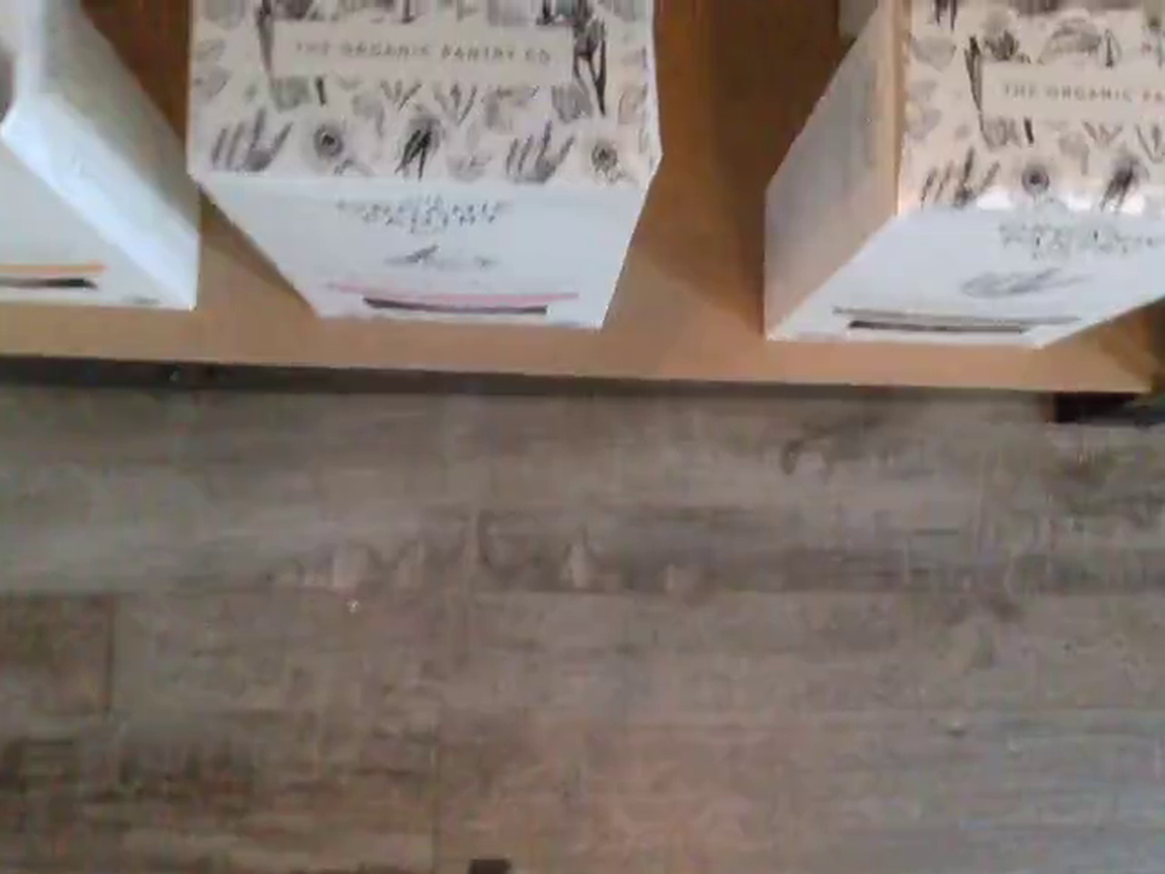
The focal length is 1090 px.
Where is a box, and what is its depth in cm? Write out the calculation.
Pixel: (430, 159)
Opposite edges: (190, 163), (658, 163)
Size in pixels = 658 - 190 = 468 px
True size: about 12.0 cm
Depth = focal length * true size / size in pixels = 1090 * 12.0 / 468 = 27.9 cm
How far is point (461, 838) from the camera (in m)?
0.51
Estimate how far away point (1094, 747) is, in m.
0.54
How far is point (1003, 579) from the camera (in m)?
0.54
